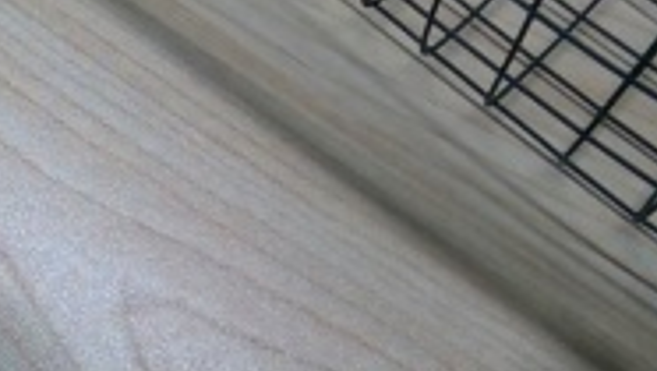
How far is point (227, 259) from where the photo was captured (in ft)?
0.343

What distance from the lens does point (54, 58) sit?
120mm

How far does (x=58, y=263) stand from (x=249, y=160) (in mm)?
31

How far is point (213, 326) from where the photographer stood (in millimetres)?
99

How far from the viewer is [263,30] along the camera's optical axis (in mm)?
127

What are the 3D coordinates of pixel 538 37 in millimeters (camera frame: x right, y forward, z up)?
(33, 132, 23)

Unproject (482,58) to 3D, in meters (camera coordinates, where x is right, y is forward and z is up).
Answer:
(0.021, 0.117, 0.018)

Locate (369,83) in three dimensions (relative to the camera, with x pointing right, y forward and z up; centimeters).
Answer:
(0.6, 12.4, 1.6)

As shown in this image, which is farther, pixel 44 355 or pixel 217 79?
pixel 217 79

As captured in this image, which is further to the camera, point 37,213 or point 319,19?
point 319,19

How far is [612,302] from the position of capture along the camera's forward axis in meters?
0.108

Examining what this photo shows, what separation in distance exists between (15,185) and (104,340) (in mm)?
28

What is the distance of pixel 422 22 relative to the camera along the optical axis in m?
0.131

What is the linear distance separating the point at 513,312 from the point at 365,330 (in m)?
0.020

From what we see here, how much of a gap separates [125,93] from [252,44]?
0.073 feet

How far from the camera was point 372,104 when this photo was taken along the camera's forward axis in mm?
122

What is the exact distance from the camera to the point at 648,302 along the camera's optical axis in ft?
0.358

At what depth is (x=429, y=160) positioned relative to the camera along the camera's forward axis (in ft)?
0.385

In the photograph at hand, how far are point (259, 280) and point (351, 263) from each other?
13mm

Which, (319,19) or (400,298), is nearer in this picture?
(400,298)

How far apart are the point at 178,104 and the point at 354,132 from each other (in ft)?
0.089
